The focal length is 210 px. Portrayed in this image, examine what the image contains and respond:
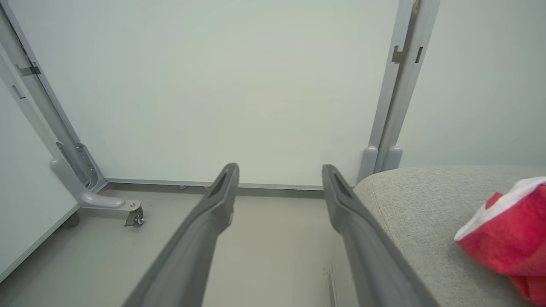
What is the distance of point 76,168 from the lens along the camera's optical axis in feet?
2.153

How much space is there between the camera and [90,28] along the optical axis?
1.565ft

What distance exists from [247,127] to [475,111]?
578 mm

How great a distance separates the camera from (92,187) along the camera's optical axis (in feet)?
2.320

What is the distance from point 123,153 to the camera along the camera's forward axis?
2.209ft

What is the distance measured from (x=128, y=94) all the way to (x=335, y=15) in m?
0.556

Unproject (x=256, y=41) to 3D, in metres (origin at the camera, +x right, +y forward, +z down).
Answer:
(-0.037, 0.470, -0.250)

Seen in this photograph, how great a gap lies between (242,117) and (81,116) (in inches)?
19.62

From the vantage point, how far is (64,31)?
0.484m

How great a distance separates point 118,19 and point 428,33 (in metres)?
0.688

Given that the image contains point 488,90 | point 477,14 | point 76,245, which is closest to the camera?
point 477,14

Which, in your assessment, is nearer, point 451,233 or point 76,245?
point 451,233

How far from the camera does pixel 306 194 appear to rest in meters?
0.743

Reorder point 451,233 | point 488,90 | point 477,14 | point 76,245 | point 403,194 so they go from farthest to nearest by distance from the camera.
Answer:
1. point 76,245
2. point 488,90
3. point 477,14
4. point 403,194
5. point 451,233

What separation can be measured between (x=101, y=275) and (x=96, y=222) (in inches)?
8.59

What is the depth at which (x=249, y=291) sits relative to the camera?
1.592 feet

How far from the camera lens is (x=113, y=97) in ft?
1.874

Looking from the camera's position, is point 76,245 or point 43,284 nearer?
point 43,284

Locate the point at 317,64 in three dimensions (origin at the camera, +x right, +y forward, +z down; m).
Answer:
(0.104, 0.485, -0.205)

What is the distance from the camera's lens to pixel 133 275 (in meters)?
0.524

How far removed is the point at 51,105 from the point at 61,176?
20.9 centimetres

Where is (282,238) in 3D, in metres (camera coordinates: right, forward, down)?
(0.027, 0.598, 0.248)
